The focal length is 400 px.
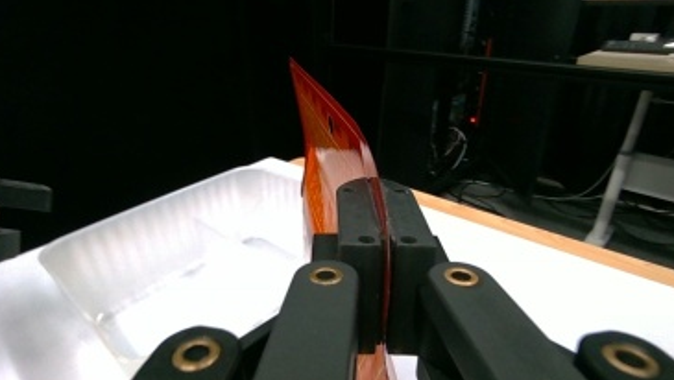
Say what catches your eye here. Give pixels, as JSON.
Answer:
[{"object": "thin orange sheet", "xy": [329, 157]}]

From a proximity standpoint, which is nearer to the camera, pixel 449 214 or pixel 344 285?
pixel 344 285

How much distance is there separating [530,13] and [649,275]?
1554 millimetres

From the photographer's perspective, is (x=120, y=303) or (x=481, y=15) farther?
(x=481, y=15)

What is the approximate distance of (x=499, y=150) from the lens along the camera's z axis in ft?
6.122

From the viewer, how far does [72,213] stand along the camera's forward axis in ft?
3.688

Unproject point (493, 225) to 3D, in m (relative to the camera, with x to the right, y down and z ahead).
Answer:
(0.202, 0.047, 0.517)

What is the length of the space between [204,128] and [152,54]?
0.940ft

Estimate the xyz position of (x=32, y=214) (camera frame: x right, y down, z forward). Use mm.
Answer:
(-808, 66, 1051)

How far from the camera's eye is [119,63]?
113.1cm

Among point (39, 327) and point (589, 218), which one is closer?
point (39, 327)

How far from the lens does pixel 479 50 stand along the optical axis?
1983mm

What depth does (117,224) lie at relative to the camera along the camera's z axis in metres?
0.372

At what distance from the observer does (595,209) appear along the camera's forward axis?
1.733 m

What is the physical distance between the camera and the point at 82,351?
0.349m

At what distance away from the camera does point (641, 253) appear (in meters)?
1.506

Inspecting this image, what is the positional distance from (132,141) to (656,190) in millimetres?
1760

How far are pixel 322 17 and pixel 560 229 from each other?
1.284 m
